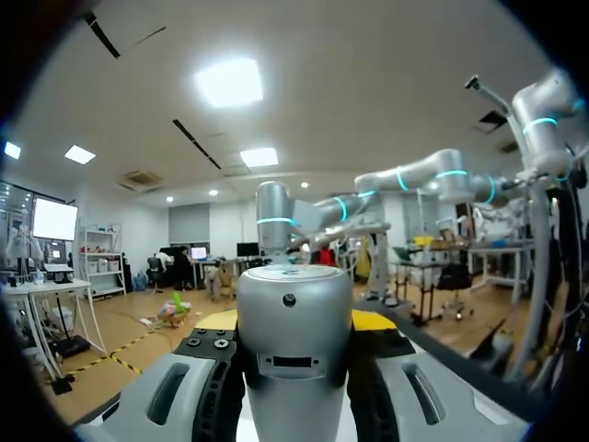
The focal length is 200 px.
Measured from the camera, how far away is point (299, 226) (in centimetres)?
59.0

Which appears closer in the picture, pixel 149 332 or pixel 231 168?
pixel 149 332

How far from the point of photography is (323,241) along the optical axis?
171.9 cm

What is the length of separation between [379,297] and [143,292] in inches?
198.74

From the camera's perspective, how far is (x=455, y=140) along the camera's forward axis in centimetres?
241.6

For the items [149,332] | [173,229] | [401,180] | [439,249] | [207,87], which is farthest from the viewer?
[173,229]

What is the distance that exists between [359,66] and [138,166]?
3793 millimetres

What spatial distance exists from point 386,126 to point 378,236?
5.364 feet

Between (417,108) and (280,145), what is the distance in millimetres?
2163

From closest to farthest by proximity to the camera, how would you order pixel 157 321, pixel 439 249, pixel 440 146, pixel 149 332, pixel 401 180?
pixel 401 180
pixel 149 332
pixel 157 321
pixel 440 146
pixel 439 249

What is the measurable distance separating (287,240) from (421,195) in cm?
525.0

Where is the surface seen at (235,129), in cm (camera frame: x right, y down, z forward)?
(-87.6, -135.2, 233.6)

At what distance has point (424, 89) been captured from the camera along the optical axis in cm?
147.6

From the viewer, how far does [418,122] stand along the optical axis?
2.16 meters

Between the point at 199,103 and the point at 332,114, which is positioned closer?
the point at 199,103

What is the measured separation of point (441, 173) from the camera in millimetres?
498

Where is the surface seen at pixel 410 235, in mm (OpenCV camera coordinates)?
(3185, 213, 4909)

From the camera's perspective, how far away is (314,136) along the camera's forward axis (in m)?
2.74

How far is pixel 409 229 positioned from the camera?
195.27 inches

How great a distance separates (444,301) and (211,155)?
4.41 meters

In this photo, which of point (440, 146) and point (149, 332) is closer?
point (149, 332)

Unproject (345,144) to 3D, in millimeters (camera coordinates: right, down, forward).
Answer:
(777, -1396, 2981)

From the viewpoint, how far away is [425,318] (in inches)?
72.45
